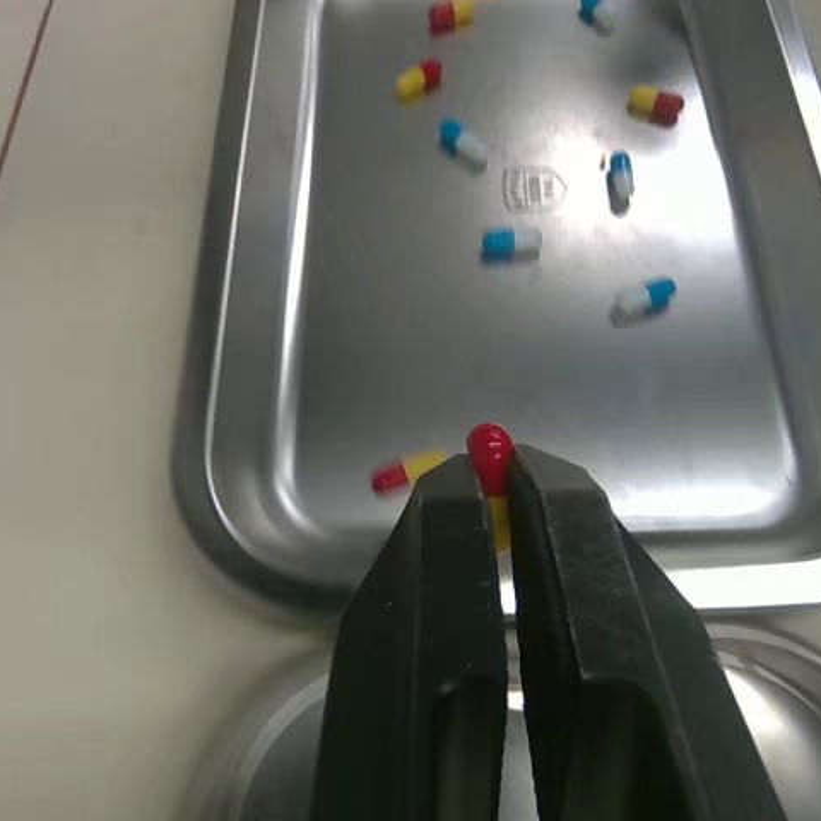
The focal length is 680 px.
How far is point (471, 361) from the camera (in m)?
0.214
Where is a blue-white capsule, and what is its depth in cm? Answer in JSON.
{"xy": [503, 243], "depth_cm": 22.7}
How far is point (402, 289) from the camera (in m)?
0.225
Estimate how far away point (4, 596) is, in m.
0.188
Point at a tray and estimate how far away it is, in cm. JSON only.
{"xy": [750, 426], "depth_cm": 20.1}
